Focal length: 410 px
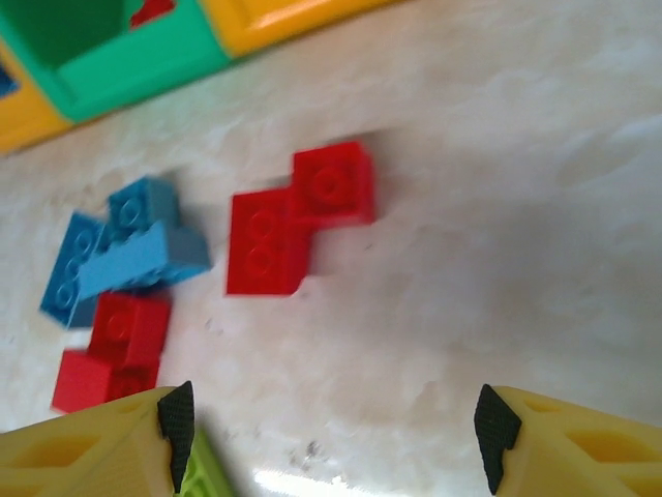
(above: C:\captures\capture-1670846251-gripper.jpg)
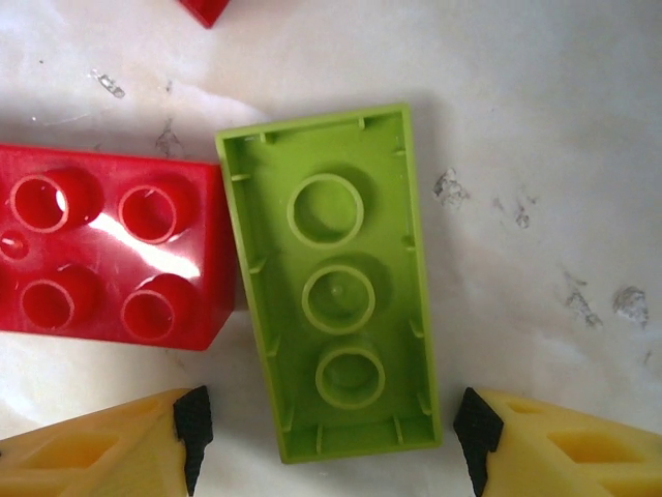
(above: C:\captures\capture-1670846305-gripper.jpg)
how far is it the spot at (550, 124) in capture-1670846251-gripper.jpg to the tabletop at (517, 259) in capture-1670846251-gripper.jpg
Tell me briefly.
approx 5.5 centimeters
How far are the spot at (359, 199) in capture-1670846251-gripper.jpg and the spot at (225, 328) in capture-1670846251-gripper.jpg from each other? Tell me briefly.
About 10.1 centimeters.
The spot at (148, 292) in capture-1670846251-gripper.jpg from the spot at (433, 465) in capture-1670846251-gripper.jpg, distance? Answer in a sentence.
It comes to 17.0 centimeters.
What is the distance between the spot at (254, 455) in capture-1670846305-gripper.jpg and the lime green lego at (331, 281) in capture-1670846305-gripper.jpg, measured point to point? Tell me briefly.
Roughly 5.1 centimeters in a straight line.
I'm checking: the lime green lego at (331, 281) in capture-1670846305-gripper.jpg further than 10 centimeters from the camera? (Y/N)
N.
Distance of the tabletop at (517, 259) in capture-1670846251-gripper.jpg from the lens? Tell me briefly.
Approximately 15.7 centimeters.
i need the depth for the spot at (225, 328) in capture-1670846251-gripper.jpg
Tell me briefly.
Estimated at 20.9 centimeters.
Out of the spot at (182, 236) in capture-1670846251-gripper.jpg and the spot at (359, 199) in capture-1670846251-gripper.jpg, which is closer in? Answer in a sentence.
The spot at (359, 199) in capture-1670846251-gripper.jpg is closer to the camera.
